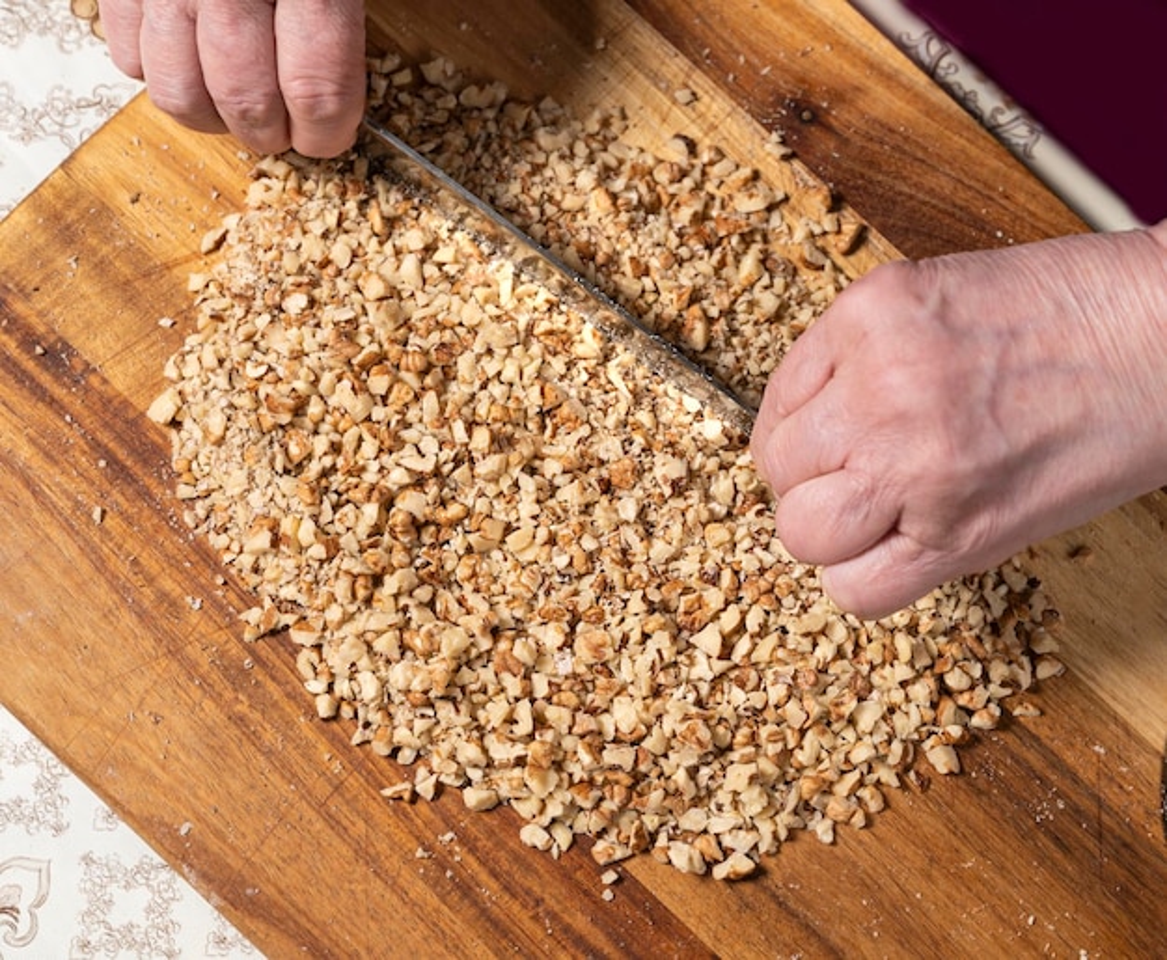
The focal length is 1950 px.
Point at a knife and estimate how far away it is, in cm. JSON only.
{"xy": [567, 284], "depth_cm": 53.7}
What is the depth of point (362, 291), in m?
0.544
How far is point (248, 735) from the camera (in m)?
0.545
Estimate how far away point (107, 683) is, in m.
0.546
